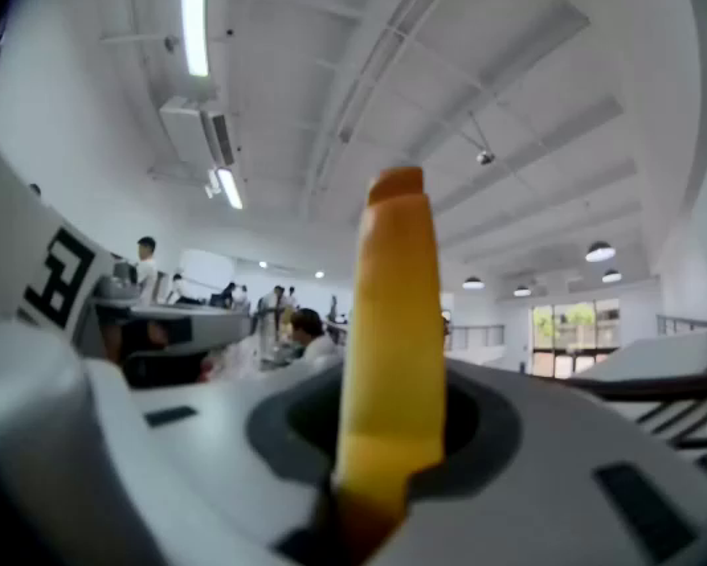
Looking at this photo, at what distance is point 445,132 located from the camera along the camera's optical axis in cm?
204.8

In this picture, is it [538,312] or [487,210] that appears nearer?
[487,210]

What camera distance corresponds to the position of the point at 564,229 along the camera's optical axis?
10.784 feet

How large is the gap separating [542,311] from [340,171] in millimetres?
8294

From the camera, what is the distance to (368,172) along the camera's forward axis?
3288mm

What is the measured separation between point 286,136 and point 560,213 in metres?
5.735

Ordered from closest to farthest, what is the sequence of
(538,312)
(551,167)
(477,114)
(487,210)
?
(477,114) → (551,167) → (487,210) → (538,312)

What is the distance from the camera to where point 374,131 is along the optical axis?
235.7 centimetres

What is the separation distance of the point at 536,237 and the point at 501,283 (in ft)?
10.488

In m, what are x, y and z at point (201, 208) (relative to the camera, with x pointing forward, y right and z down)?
(4.401, -3.951, -1.773)

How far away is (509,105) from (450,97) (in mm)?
799

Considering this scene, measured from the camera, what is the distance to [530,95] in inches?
46.56

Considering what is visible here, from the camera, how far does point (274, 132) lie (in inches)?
96.11

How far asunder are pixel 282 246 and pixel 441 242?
470.7cm

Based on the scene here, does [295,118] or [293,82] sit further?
[295,118]

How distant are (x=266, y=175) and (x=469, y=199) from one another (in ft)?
13.446

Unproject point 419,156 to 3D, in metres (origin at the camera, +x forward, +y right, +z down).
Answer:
(2.630, 0.985, -1.979)

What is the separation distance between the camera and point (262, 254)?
486.0cm

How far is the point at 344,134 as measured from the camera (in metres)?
2.332

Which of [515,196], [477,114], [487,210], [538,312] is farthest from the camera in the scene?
[538,312]

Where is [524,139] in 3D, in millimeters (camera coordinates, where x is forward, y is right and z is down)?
(1838, 2507, -2115)

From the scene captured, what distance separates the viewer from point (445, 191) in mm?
3593

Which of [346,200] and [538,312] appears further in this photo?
[538,312]
